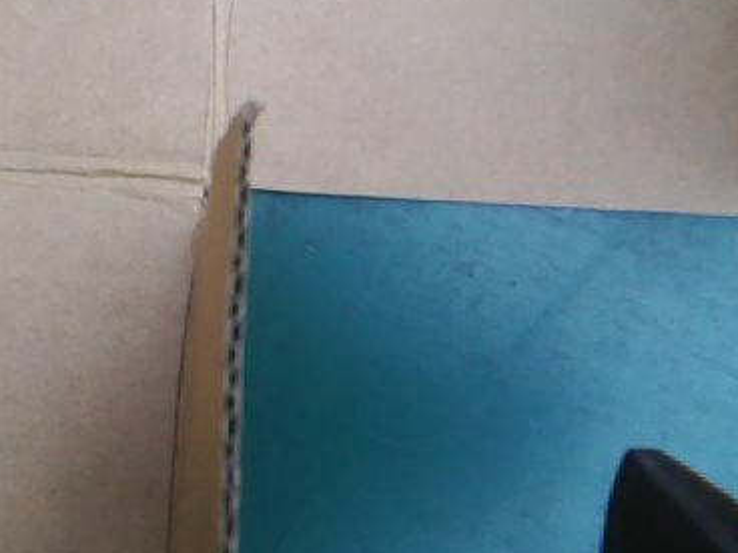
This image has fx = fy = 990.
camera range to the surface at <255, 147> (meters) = 0.18
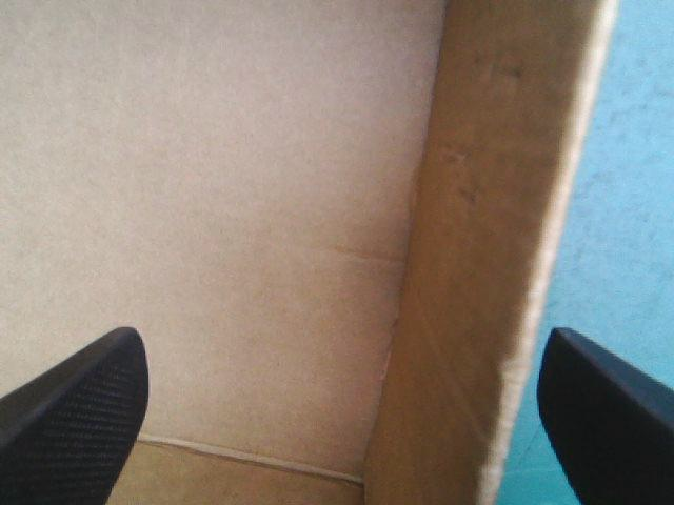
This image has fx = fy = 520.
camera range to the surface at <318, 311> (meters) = 0.19
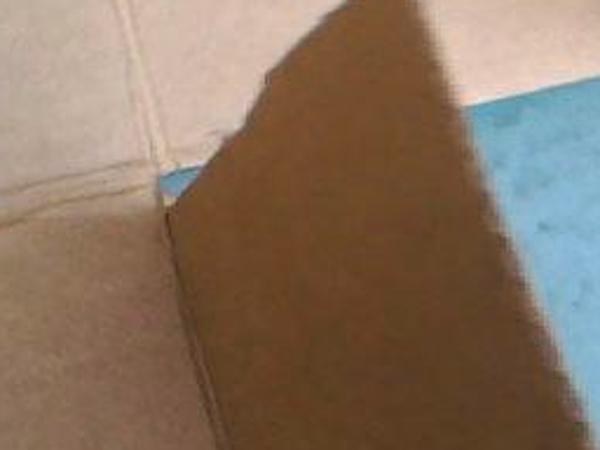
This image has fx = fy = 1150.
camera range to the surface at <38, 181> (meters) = 0.18
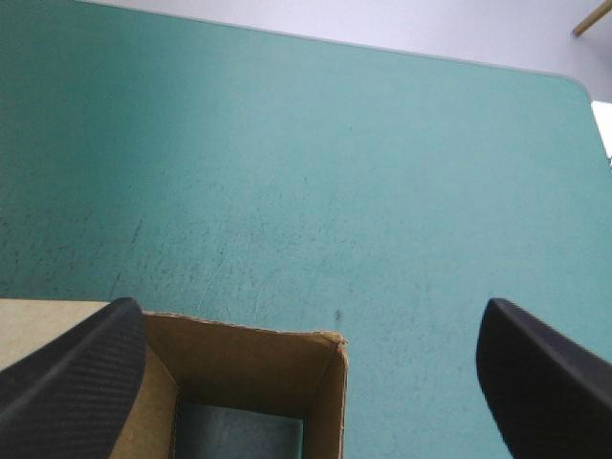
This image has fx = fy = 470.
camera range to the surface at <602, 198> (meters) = 0.54
